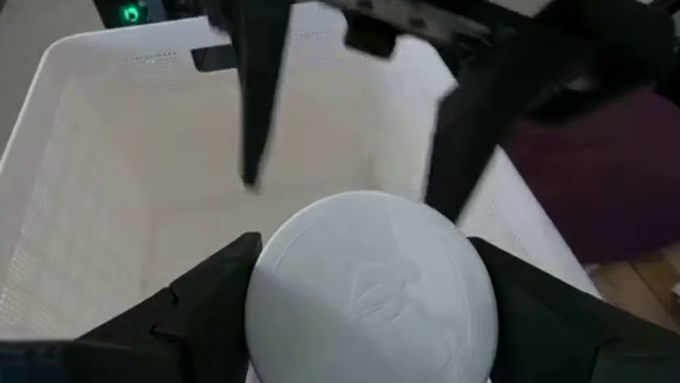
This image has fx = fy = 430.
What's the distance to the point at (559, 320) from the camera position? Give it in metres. Around 0.070 metres.
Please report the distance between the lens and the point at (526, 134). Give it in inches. Around 19.0 inches.
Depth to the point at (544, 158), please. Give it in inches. Around 18.1 inches.
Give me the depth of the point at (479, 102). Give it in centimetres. Around 14.4 centimetres.
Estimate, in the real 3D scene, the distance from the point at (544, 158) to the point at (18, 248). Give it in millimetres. Around 461 millimetres.
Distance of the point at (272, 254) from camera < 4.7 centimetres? No.
